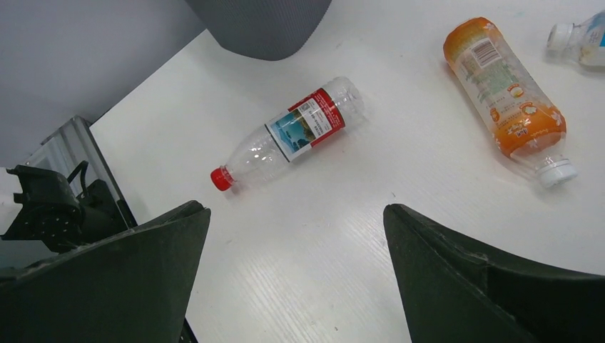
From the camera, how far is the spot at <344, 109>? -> 39.8 centimetres
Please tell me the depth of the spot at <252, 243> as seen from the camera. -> 41.1 centimetres
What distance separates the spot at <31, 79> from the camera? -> 54.8 centimetres
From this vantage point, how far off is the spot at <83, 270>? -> 6.7 centimetres
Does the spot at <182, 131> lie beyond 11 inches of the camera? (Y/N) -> Y
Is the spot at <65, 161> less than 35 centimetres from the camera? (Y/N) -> N
